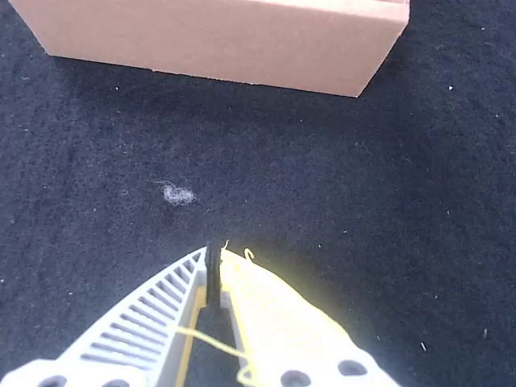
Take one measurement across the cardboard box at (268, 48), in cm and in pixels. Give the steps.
Actual size ≈ 17.3 cm
Endpoints: (43, 48), (391, 48)
Size in pixels = 391 − 43 = 348 px
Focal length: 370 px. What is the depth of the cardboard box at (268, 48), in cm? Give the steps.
Depth = focal length × actual size / size in pixels = 370 × 17.3 / 348 = 18.4 cm
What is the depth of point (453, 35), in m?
0.211
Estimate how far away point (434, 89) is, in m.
0.200
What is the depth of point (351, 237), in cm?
17.5
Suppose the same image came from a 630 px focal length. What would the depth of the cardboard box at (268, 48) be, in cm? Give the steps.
Depth = focal length × actual size / size in pixels = 630 × 17.3 / 348 = 31.3 cm
